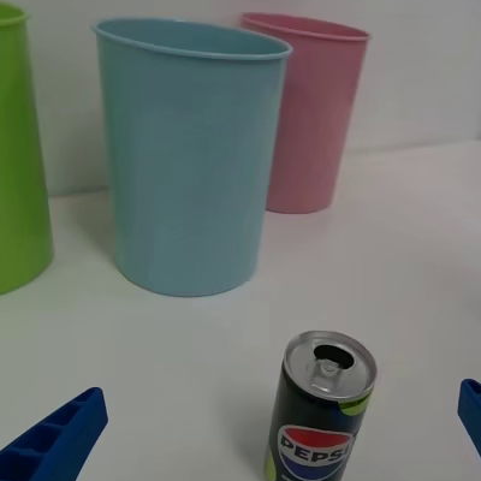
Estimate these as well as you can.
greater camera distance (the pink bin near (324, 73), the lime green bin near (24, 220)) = the pink bin
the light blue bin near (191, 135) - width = 14.0 centimetres
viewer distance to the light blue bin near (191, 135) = 36.9 centimetres
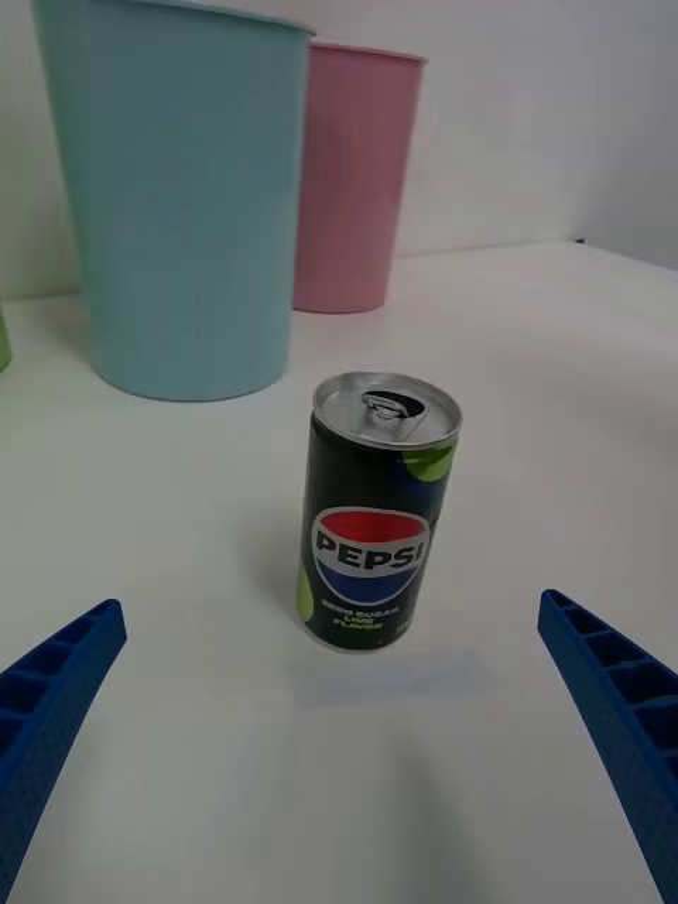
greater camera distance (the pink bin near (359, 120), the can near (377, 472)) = the pink bin
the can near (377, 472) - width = 4.8 centimetres
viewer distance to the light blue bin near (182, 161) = 30.4 centimetres
